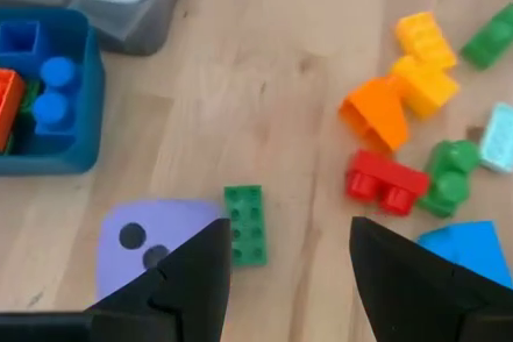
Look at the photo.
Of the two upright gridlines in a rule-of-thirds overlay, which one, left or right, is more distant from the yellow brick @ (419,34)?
left
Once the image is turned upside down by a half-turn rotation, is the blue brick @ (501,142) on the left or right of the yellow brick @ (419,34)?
left
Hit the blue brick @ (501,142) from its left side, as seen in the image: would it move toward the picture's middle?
no
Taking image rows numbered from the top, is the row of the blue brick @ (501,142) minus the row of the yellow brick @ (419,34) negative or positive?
positive
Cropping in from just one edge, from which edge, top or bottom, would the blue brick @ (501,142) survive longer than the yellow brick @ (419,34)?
top
